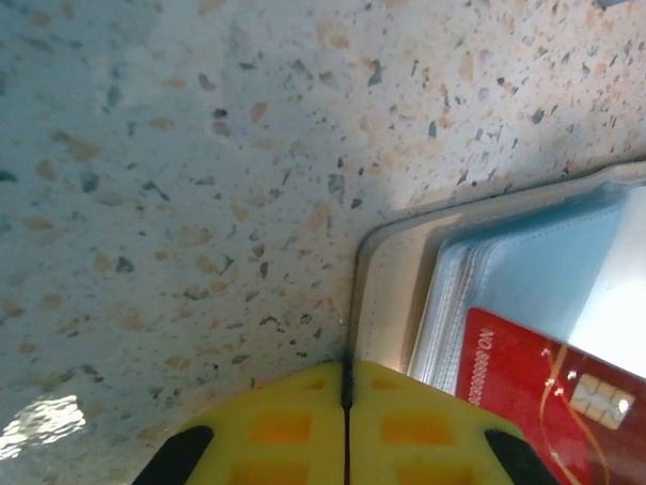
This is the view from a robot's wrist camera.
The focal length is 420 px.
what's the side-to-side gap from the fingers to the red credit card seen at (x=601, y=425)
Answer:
right: 49 millimetres
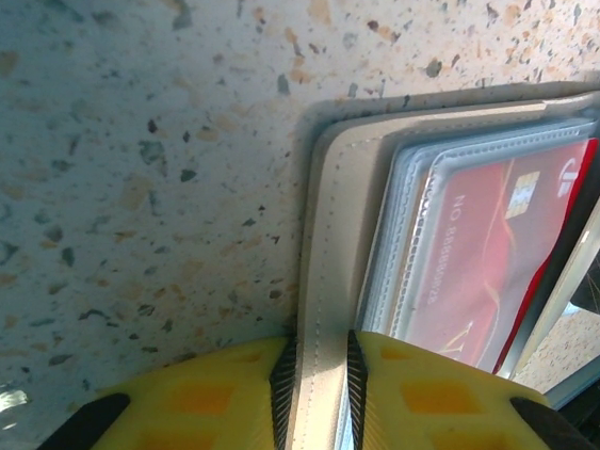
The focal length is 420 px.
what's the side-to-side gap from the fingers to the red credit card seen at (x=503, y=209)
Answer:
right: 40 millimetres
